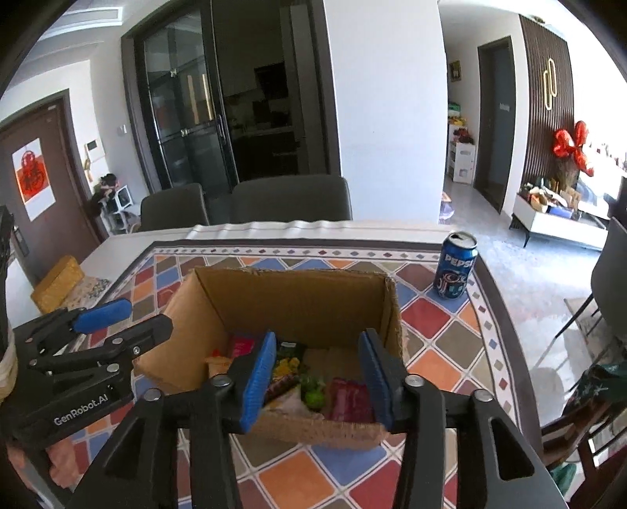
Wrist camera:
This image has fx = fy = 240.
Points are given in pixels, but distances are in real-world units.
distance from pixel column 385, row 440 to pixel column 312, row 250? 41 centimetres
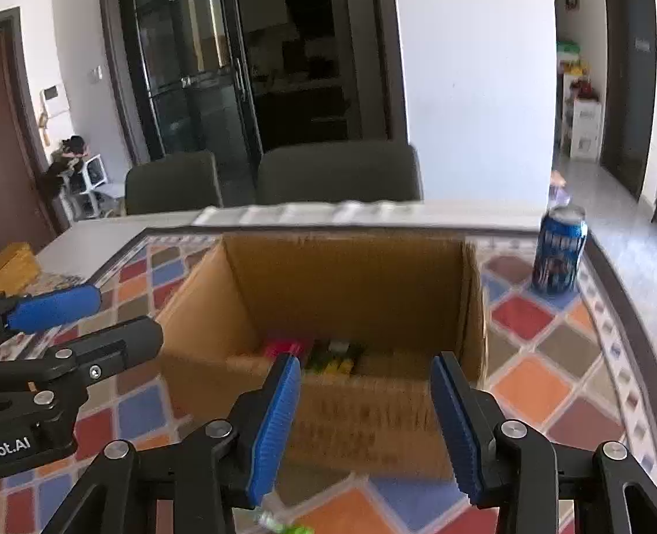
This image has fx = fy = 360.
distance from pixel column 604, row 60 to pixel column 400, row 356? 350 centimetres
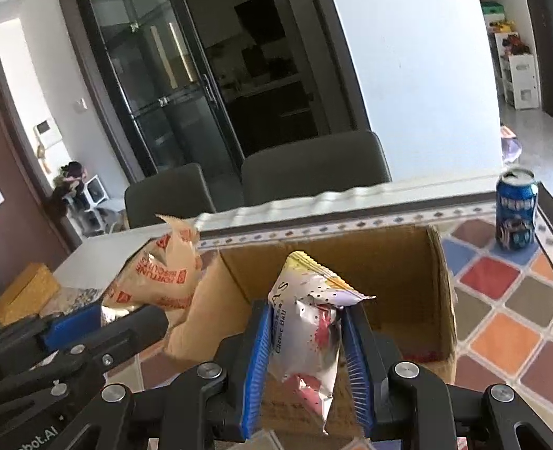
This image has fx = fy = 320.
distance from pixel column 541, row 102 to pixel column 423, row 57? 249 centimetres
